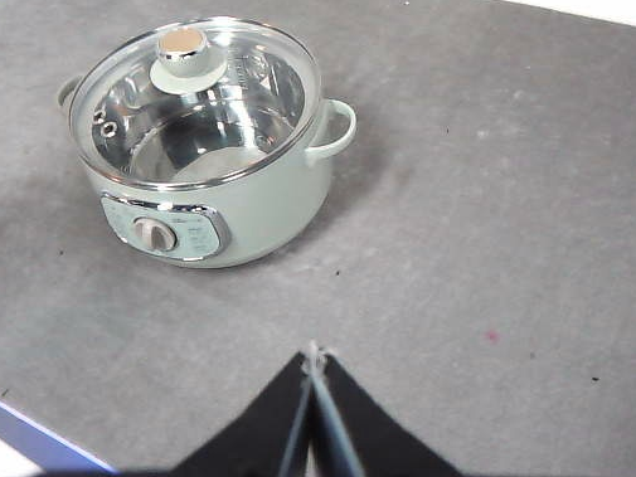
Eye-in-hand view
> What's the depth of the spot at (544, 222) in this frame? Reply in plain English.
578 mm from the camera.
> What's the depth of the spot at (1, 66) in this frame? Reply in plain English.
808 mm from the camera.
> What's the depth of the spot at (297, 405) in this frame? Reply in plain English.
100 mm from the camera.
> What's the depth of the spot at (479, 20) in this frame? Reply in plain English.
789 mm from the camera.
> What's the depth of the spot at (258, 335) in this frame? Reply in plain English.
530 mm from the camera.
